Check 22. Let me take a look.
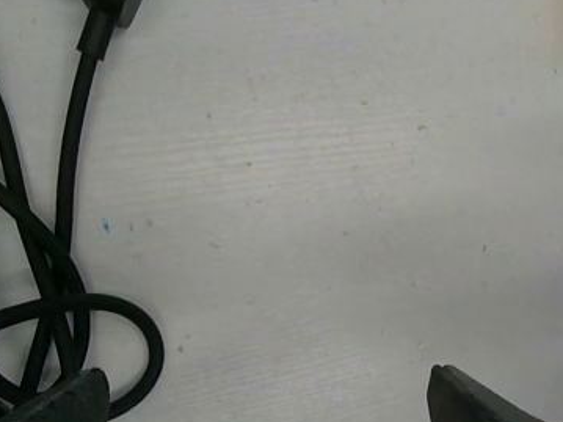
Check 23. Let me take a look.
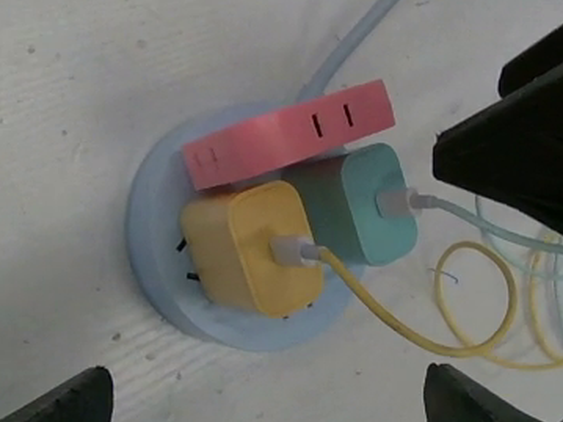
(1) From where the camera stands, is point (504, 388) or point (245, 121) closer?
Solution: For point (504, 388) versus point (245, 121), closer to the camera is point (245, 121).
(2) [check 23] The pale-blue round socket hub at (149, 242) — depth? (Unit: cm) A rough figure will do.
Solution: The camera's distance to the pale-blue round socket hub at (149, 242) comes out to 22 centimeters.
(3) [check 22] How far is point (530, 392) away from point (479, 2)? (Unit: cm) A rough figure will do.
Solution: The distance of point (530, 392) from point (479, 2) is about 21 centimeters.
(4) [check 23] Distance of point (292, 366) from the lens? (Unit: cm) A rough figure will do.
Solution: Point (292, 366) is at a depth of 28 centimeters.
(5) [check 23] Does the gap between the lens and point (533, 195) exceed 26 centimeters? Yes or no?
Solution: No.
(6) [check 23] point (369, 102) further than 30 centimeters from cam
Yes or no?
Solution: No.
